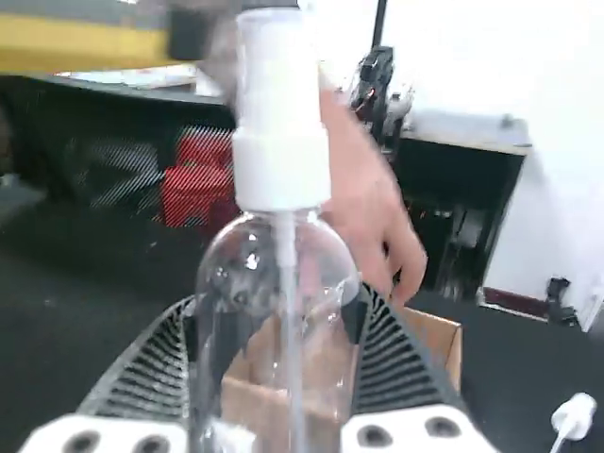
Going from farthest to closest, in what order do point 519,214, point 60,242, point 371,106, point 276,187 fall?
point 519,214 → point 371,106 → point 60,242 → point 276,187

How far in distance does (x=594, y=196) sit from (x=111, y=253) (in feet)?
5.135

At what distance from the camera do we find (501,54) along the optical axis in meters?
1.564

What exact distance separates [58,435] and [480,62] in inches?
71.28

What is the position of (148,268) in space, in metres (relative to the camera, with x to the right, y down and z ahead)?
(-0.165, 0.051, 0.480)

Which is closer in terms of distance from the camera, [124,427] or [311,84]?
[124,427]

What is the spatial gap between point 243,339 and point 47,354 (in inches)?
12.90

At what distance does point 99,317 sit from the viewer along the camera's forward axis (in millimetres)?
403

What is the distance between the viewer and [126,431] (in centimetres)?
7.5

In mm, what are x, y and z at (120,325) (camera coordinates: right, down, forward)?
(-162, 94, 395)

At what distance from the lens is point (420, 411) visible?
0.263 ft

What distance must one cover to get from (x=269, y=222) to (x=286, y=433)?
2.13 inches

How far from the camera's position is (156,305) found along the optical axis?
423mm

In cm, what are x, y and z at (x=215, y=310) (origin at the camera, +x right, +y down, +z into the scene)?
(-2.1, 2.3, 11.1)

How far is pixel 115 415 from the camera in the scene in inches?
3.17

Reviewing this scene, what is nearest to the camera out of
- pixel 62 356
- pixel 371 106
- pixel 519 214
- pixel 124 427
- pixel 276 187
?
pixel 124 427

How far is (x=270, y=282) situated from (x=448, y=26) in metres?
1.779

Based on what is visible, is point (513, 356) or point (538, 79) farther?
point (538, 79)

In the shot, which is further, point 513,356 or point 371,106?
point 371,106

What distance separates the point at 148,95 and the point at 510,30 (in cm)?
145.9

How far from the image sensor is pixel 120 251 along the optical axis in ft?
1.665

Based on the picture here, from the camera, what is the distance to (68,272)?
46.7 cm

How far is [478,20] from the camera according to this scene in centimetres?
156.4
